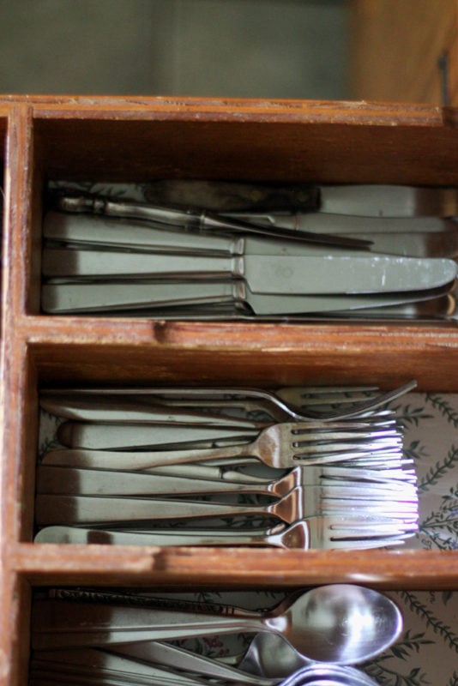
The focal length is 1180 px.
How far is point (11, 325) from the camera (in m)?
0.554
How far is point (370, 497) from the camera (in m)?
0.600
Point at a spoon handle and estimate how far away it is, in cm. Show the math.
Pixel: (126, 623)
Edges: (32, 625), (263, 623)
Size in pixels = √((263 − 32)² + (625 − 623)²) = 231 px
Real size ≈ 11.3 cm
Distance = focal length × real size / size in pixels = 1180 × 11.3 / 231 = 57.7 cm
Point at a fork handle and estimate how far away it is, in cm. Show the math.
Pixel: (129, 510)
Edges: (35, 508), (268, 510)
Size in pixels = √((268 − 35)² + (510 − 508)²) = 233 px
Real size ≈ 11.6 cm
Distance = focal length × real size / size in pixels = 1180 × 11.6 / 233 = 58.7 cm
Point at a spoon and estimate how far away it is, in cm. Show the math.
Pixel: (294, 620)
Edges: (34, 625), (400, 622)
Size in pixels = √((400 − 34)² + (625 − 622)²) = 366 px
Real size ≈ 18.0 cm
Distance = focal length × real size / size in pixels = 1180 × 18.0 / 366 = 58.0 cm
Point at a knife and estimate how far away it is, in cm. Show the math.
Pixel: (193, 219)
Edges: (59, 201), (365, 244)
Size in pixels = √((365 − 59)² + (244 − 201)²) = 309 px
Real size ≈ 16.5 cm
Distance = focal length × real size / size in pixels = 1180 × 16.5 / 309 = 63.0 cm
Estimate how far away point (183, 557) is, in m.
0.523
